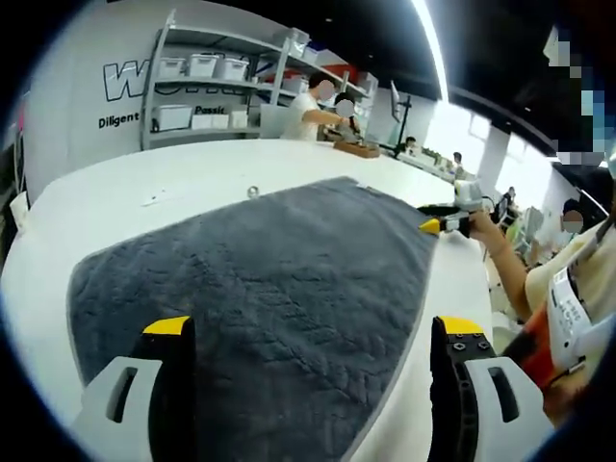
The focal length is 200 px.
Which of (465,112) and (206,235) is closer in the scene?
(206,235)

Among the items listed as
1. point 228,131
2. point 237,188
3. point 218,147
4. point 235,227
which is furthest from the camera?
point 228,131

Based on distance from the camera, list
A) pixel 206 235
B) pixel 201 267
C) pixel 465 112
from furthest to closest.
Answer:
pixel 465 112 > pixel 206 235 > pixel 201 267

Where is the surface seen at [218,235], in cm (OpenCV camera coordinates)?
(-12.6, 0.7, 25.3)

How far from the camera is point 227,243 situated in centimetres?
24.4

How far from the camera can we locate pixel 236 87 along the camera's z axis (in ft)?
7.214

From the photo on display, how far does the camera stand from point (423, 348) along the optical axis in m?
0.161

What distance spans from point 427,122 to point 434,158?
2094 mm

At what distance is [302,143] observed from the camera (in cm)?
119.7

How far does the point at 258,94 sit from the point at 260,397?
333.7 cm

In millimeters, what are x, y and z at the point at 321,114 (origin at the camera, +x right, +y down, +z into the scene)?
(75, -869, 1355)

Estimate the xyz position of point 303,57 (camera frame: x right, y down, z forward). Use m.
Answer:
(-0.120, -2.496, 2.164)

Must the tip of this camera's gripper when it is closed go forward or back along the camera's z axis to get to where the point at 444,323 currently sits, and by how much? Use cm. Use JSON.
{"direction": "back", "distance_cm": 3.6}

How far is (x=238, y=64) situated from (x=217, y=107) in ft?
2.701

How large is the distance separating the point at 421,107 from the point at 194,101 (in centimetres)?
527.6

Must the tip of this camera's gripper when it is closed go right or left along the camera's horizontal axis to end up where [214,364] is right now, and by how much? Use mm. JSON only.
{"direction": "left", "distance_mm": 72}

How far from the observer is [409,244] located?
1.118 ft

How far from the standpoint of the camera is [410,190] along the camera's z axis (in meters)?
0.735

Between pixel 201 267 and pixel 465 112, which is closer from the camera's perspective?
pixel 201 267

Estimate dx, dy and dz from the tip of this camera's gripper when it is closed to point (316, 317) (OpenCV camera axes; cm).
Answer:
(0.7, 3.2, 5.7)

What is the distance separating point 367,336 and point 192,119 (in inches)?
94.27

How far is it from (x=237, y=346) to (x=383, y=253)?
24.2 cm

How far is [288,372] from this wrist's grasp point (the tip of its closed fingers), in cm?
6.0

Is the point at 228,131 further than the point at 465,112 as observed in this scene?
No

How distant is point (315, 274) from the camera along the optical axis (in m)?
0.232

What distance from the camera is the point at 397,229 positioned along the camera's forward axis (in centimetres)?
38.5

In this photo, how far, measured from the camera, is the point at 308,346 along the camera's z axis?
0.498 feet
